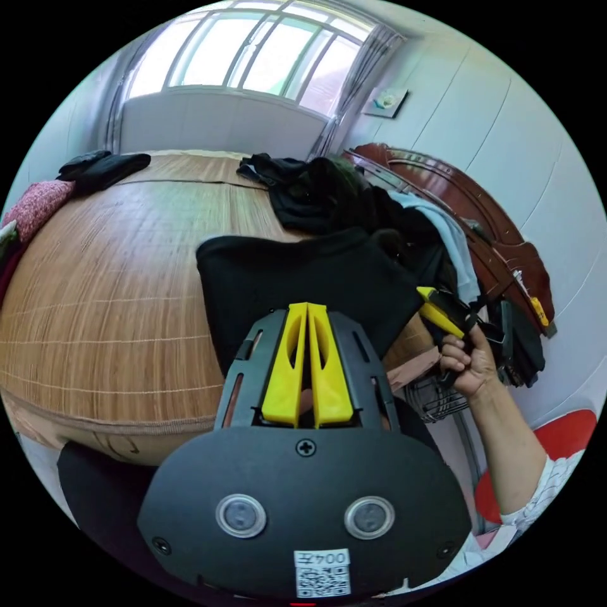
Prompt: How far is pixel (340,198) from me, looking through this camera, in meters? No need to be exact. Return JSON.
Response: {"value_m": 0.52}

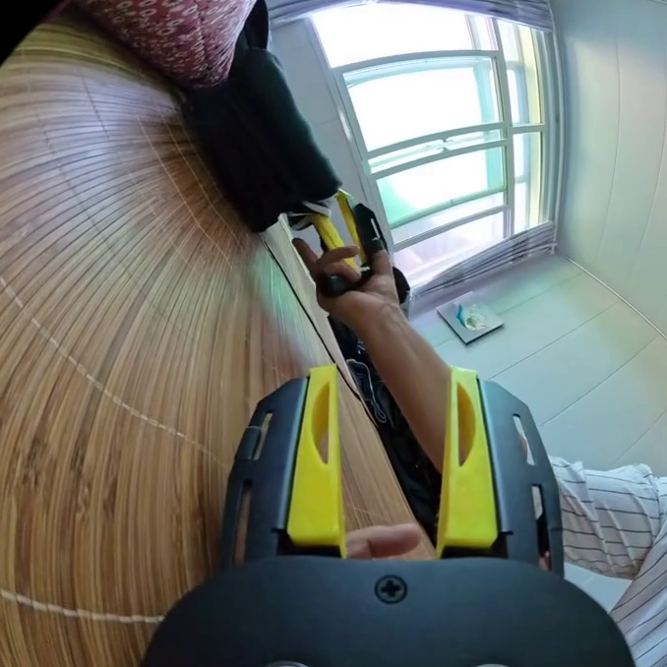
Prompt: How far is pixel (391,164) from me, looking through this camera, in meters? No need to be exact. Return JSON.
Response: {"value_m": 2.25}

